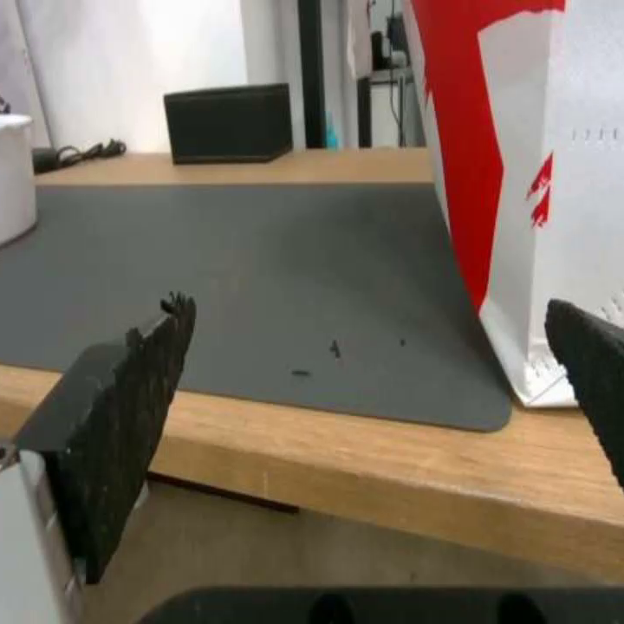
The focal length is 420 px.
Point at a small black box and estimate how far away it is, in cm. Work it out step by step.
Pixel: (238, 124)
Opposite edges: (168, 131), (291, 120)
Span in pixels = √((291 − 168)² + (131 − 120)²) = 123 px
True span ≈ 23.0 cm
Distance = focal length × true span / span in pixels = 420 × 23.0 / 123 = 78.5 cm
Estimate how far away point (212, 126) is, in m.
0.763
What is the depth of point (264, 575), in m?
1.131
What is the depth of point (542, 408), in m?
0.235
